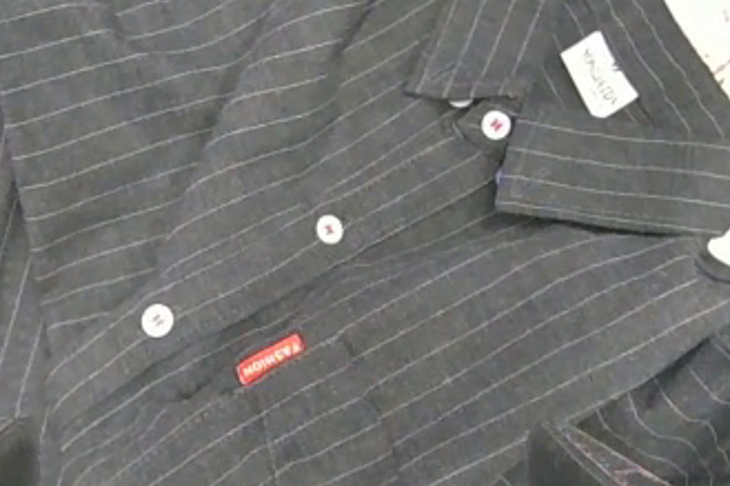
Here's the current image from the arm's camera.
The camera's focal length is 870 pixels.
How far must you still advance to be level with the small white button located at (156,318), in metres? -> Still 0.125m.
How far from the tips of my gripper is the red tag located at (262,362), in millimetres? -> About 150mm straight-line.
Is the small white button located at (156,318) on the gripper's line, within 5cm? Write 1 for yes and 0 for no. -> 0
